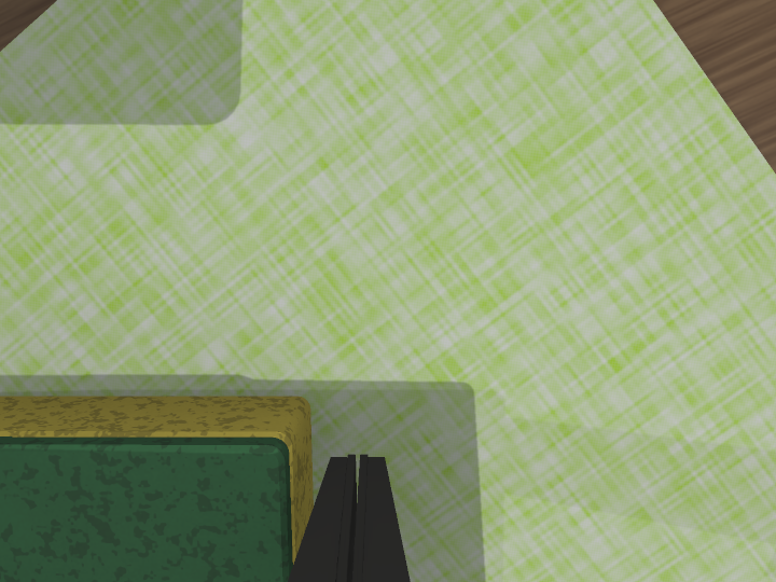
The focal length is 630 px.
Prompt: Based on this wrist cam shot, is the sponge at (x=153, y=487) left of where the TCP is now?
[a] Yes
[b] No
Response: [a]

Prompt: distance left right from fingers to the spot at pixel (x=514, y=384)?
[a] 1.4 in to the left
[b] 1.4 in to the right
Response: [b]

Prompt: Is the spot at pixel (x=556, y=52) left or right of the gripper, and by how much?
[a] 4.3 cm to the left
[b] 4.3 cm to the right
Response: [b]

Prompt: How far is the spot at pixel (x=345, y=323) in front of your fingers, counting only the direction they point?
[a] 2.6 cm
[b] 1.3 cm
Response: [a]

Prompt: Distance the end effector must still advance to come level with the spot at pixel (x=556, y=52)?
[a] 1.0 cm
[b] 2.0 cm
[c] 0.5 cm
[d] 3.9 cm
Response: [d]

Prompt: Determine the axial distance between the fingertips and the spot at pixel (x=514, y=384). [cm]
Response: 2.1 cm

